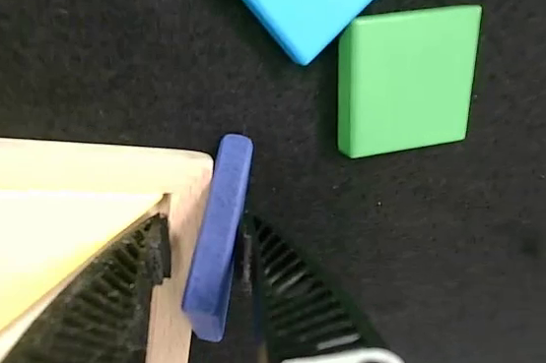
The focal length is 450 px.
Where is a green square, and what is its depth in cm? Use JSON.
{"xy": [406, 62], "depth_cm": 11.9}
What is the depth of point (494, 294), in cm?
17.4
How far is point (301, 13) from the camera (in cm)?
11.2
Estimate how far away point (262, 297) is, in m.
0.10
